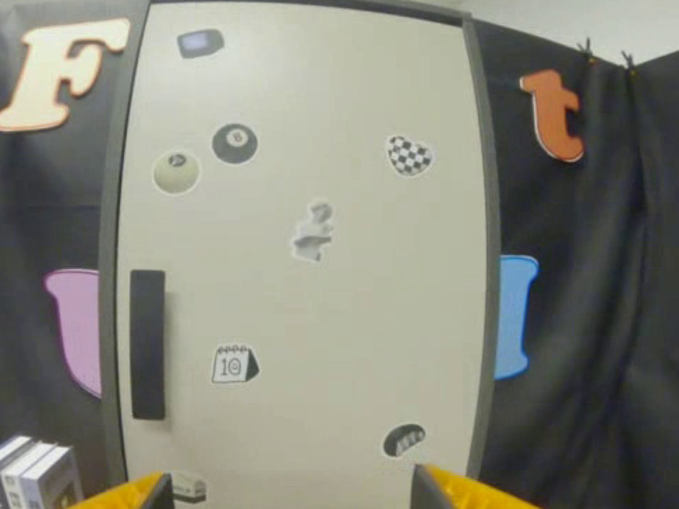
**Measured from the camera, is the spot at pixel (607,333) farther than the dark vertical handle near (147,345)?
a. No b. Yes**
b

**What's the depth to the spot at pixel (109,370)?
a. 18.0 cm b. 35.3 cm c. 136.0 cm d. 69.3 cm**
b

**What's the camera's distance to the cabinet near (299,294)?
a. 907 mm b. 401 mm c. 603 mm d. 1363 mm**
b

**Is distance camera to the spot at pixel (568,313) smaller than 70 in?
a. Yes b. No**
a

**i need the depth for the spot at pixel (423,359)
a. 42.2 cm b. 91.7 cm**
a

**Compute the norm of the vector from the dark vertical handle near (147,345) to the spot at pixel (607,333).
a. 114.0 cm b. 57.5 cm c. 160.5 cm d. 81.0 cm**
a

